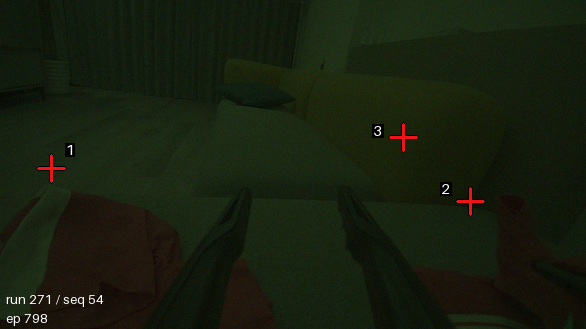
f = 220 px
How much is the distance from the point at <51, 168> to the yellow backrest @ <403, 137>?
158.9 cm.
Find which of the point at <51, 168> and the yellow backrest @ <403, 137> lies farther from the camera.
The point at <51, 168>.
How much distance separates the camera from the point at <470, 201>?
78.2 cm.
